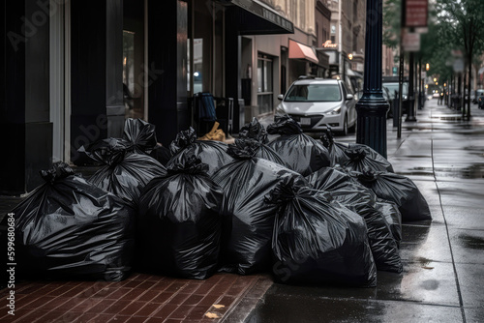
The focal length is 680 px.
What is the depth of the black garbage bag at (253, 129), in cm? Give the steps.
Edge pixels: (239, 132), (268, 140)
Physical span ≈ 28.7 cm
Span in the image = √((268 − 239)² + (140 − 132)²) = 30 px
Distance = focal length × physical span ÷ span in the image = 680 × 28.7 ÷ 30 = 650.5 cm
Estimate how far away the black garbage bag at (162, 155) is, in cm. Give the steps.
Edge pixels: (153, 148), (169, 159)
Physical span ≈ 19.5 cm
Span in the image = √((169 − 153)² + (159 − 148)²) = 19 px
Distance = focal length × physical span ÷ span in the image = 680 × 19.5 ÷ 19 = 697.9 cm
